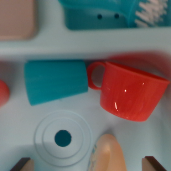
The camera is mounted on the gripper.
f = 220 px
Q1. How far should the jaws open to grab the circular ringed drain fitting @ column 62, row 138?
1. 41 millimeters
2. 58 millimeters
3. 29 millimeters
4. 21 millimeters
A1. 2

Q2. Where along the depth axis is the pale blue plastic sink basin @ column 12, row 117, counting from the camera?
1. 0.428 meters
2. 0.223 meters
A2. 2

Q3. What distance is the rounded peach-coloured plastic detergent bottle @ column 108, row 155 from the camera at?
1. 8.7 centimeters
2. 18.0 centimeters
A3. 2

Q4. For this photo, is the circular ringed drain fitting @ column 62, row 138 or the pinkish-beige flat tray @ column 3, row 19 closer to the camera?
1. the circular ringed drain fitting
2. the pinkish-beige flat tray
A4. 2

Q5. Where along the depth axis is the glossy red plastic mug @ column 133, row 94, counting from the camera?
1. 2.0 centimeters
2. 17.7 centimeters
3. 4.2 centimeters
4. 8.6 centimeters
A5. 2

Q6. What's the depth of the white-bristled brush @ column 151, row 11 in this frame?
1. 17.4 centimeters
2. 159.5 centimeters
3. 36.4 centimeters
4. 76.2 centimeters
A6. 1

